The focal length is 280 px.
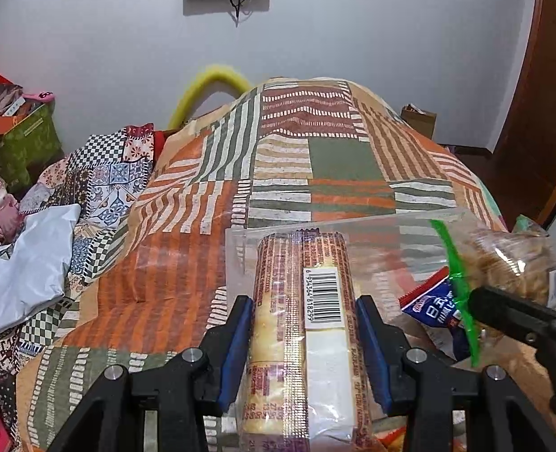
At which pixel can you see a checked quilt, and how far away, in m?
(111, 177), 0.719 m

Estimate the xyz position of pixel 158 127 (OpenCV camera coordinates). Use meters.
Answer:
(-0.666, -0.536, 1.344)

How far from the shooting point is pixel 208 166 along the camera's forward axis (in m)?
0.437

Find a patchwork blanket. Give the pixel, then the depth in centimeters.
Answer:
[328,159], 41.3 centimeters

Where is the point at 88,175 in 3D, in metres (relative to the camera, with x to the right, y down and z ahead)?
(-0.592, -0.159, 0.697)

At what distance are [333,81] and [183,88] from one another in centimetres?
97.2

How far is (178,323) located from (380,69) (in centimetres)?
161.2

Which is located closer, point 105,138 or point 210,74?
point 105,138

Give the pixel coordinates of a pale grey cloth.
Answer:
(22,270)

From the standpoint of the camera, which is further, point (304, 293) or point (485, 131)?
point (485, 131)

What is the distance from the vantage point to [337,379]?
0.081 m

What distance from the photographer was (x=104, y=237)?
1.753ft

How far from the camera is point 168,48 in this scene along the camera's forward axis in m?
1.079

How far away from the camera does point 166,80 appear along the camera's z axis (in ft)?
3.906

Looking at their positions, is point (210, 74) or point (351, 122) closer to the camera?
point (351, 122)

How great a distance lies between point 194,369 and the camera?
71 millimetres

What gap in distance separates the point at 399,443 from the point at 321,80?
2.242 ft

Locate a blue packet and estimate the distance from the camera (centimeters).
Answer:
(436,307), 18.7 centimeters

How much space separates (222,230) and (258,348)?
0.231m

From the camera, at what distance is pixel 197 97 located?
4.199ft

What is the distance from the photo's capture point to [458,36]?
3.757 ft
